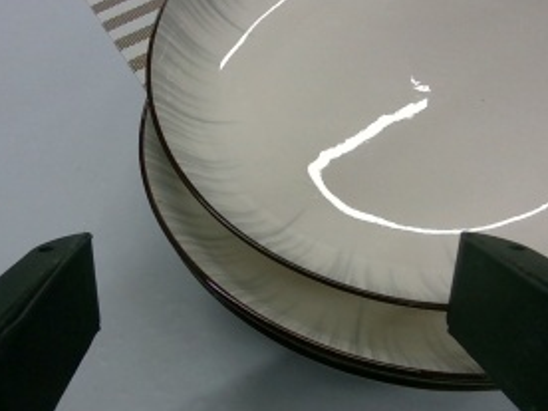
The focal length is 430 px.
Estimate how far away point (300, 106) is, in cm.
17.3
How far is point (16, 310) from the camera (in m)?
0.065
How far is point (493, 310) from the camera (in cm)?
8.0
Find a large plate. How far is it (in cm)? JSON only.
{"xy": [380, 352], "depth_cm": 10.4}
